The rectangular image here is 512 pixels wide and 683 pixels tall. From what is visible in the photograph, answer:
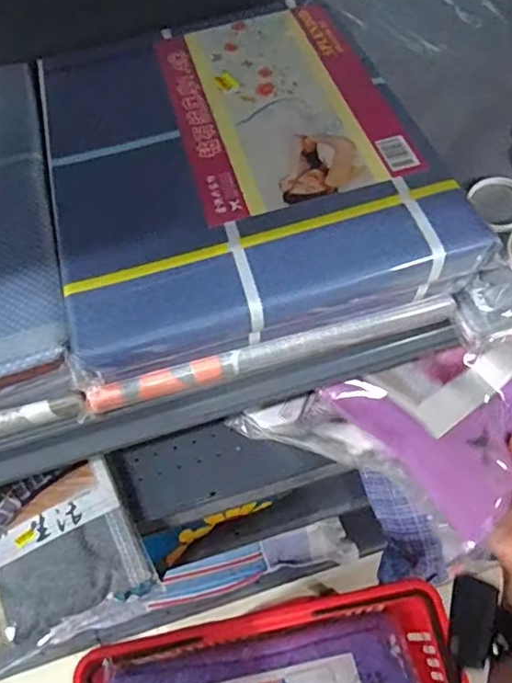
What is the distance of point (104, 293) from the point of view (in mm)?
300

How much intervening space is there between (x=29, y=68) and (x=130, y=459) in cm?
45.6

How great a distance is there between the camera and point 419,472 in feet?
1.640

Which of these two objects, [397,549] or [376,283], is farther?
[397,549]

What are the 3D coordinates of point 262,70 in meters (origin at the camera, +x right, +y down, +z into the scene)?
(0.005, -0.201, 0.392)

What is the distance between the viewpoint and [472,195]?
0.362 meters

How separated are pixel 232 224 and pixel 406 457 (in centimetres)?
29.6

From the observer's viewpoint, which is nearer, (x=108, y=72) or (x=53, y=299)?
(x=53, y=299)

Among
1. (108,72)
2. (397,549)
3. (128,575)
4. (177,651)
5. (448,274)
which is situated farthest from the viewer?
(397,549)

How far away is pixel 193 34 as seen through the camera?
0.419 m

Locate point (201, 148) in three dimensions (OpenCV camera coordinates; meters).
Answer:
(-0.036, -0.128, 0.353)

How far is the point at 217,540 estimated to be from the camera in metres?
0.984

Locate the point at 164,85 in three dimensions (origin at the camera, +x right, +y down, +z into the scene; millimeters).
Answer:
(-68, -189, 390)

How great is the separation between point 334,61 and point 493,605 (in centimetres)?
45.9

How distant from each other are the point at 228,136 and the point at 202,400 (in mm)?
180

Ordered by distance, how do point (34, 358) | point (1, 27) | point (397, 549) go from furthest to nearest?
point (397, 549)
point (1, 27)
point (34, 358)

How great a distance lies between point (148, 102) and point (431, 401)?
1.188 ft

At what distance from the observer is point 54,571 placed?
1.994 ft

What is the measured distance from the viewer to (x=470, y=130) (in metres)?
0.388

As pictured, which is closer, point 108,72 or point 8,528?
point 108,72

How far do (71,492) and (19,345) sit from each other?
40.4 centimetres

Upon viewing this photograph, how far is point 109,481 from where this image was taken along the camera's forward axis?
2.149 ft

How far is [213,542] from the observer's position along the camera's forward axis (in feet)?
3.225
